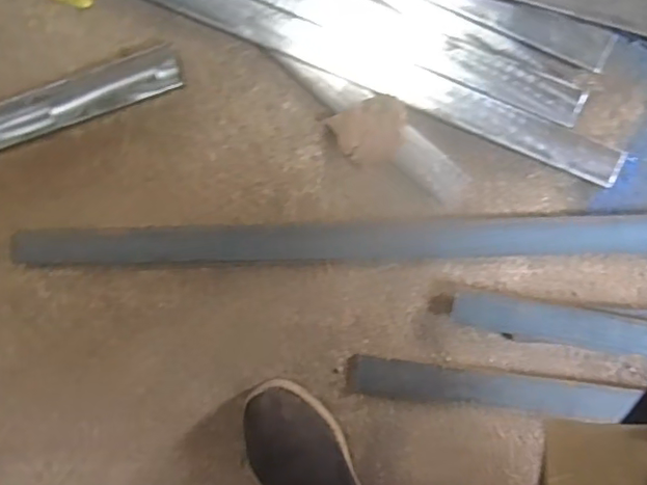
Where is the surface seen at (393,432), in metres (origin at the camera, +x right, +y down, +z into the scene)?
(0.078, 0.212, 0.661)

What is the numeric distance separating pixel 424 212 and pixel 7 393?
554 millimetres

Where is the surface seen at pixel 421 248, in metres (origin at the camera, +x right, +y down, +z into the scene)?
(0.105, 0.007, 0.635)

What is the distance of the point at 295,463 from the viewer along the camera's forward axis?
0.62 metres

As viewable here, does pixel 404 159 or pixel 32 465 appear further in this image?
pixel 32 465

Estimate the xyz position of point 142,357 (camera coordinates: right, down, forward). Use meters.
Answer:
(-0.209, 0.134, 0.712)

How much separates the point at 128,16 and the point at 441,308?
1.550 ft

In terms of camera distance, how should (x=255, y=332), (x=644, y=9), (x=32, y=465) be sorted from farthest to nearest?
(x=32, y=465) > (x=255, y=332) > (x=644, y=9)

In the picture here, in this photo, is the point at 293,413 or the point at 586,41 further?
the point at 293,413

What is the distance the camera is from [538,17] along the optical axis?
565mm

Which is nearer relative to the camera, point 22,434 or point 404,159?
point 404,159

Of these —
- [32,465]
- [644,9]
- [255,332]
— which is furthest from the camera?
[32,465]

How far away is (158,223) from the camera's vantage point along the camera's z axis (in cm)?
69.2

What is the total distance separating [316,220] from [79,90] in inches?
12.13

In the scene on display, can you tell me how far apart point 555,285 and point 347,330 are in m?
0.23

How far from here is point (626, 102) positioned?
57.4 centimetres

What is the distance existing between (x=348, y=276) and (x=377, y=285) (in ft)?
0.11

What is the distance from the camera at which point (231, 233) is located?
678 mm

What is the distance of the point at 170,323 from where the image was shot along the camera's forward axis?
703 mm

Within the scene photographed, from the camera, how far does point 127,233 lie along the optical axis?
2.297 feet

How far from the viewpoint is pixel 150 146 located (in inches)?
26.97

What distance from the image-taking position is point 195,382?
70.7 centimetres

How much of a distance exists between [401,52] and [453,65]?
0.06 metres
